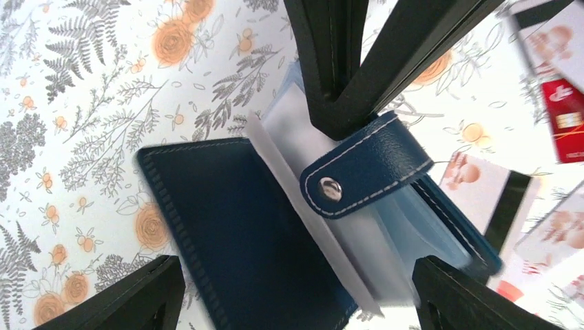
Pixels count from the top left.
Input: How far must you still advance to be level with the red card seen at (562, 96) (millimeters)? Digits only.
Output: 119
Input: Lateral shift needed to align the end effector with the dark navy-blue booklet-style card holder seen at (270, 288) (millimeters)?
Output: left 10
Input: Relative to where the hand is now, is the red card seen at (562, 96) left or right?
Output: right
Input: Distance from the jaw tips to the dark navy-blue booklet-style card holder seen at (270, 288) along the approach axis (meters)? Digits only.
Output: 0.008
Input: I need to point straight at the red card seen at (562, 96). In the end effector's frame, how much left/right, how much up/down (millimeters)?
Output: right 168, then up 31
